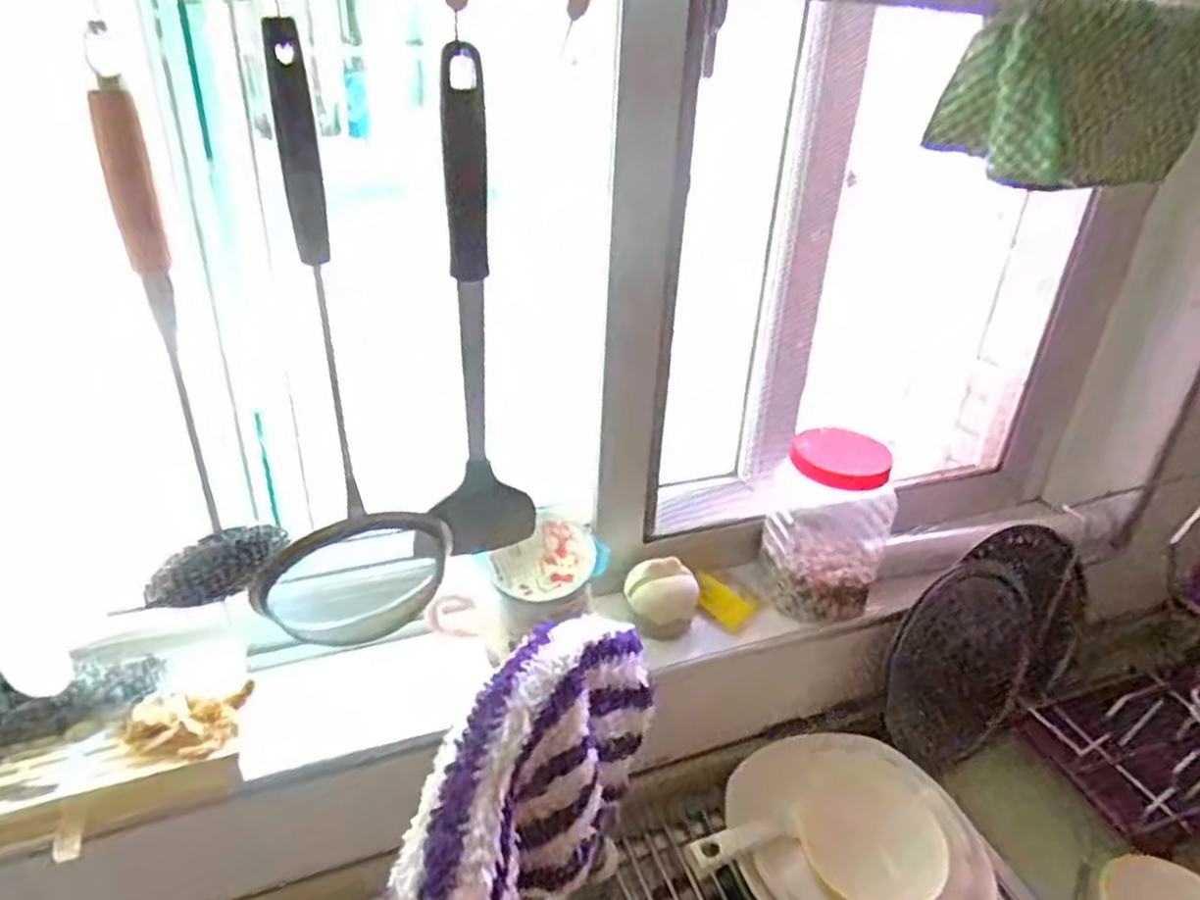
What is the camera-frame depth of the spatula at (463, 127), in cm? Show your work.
Edges: (444, 48), (502, 549)
Real size across the view ≈ 31.9 cm
Apparent size = sqrt((502 - 444)^2 + (549 - 48)^2) = 504 px
Focal length ≈ 790 px
Depth = focal length * real size / apparent size = 790 * 31.9 / 504 = 50.0 cm
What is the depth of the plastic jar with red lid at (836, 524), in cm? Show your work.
Edges: (850, 430), (803, 622)
Real size across the view ≈ 18.4 cm
Apparent size = sqrt((850 - 803)^2 + (622 - 430)^2) = 198 px
Depth = focal length * real size / apparent size = 790 * 18.4 / 198 = 73.4 cm
